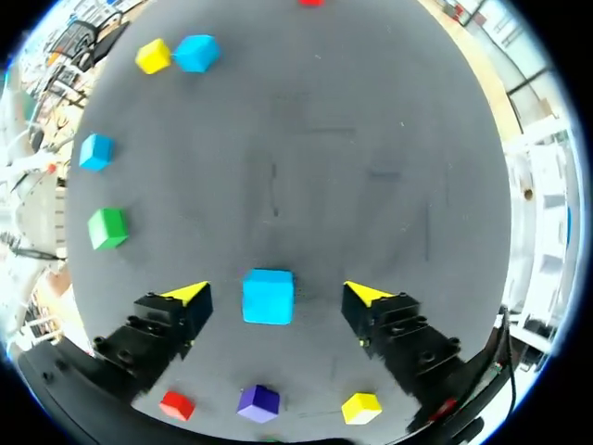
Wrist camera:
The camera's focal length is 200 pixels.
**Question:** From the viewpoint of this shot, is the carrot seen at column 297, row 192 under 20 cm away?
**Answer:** This photo doesn't show any carrot.

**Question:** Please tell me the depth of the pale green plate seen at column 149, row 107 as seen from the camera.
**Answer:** This photo doesn't show any pale green plate.

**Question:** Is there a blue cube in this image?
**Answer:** yes

